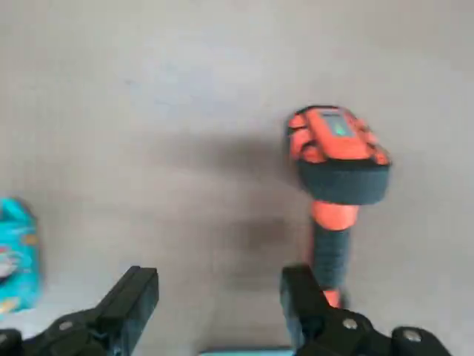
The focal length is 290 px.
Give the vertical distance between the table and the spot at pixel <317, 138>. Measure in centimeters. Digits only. 5.7
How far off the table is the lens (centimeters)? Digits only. 27.9
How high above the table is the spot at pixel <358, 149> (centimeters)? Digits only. 7.6
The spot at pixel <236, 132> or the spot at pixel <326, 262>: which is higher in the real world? spot at pixel <326, 262>
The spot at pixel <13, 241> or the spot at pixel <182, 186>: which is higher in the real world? spot at pixel <13, 241>
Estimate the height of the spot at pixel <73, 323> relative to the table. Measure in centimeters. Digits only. 20.2
